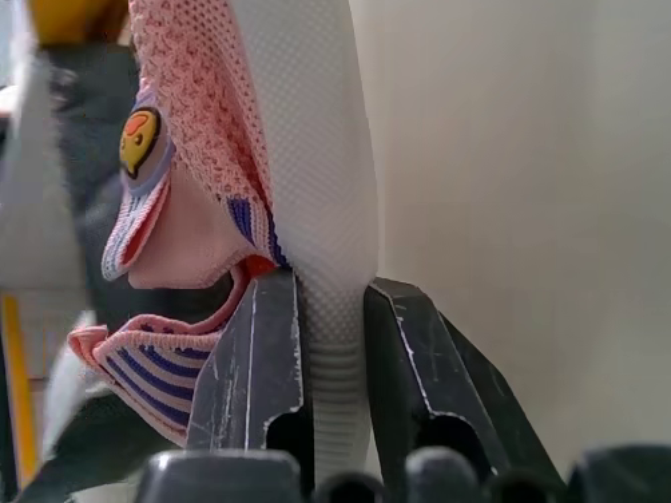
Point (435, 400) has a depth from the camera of 7 centimeters.
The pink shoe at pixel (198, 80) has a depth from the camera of 9 centimeters.
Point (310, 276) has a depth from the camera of 8 centimeters.
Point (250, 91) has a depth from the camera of 8 centimeters.
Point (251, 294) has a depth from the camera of 8 centimeters.
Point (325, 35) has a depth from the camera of 8 centimeters.
